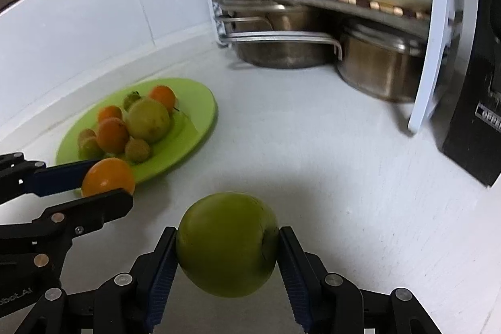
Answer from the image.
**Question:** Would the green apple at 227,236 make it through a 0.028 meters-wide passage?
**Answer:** Nope

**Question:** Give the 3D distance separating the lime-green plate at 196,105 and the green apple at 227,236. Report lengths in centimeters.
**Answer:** Approximately 23.3 centimeters

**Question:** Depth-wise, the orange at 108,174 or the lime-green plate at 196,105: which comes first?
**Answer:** The orange

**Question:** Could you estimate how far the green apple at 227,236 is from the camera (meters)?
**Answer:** Approximately 0.092 meters

